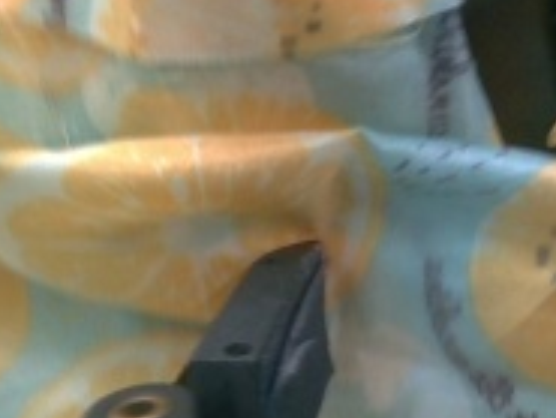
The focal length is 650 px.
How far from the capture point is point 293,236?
0.104 metres

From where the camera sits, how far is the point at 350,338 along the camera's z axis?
0.382 feet

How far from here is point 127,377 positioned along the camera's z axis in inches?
4.71

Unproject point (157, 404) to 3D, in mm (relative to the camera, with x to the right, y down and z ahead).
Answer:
(-12, 21, 72)

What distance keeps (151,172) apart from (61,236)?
0.058 ft

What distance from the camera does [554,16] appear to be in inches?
4.19

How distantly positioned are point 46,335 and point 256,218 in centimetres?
4.8

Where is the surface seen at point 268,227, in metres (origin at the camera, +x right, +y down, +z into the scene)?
(-0.001, 0.003, 0.101)

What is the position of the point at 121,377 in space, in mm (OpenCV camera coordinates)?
(-27, 30, 120)

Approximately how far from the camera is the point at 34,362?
123mm

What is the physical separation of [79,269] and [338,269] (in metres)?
0.039

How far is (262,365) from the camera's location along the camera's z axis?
0.240ft

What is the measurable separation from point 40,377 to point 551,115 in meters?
0.105

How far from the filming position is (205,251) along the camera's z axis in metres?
0.102

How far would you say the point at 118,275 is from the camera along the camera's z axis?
105mm

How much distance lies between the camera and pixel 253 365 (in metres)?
0.073
